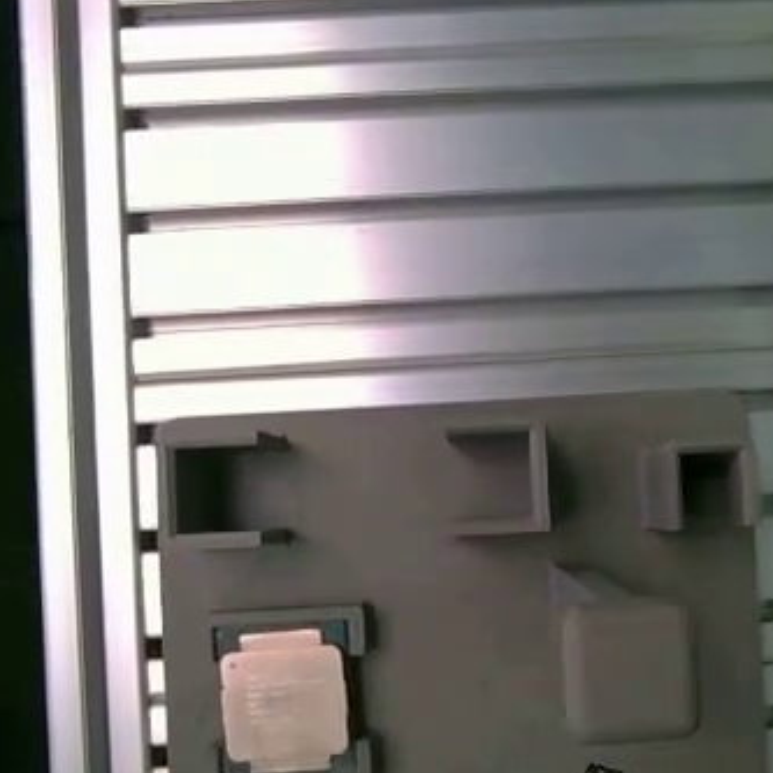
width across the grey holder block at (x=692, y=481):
4.0 cm
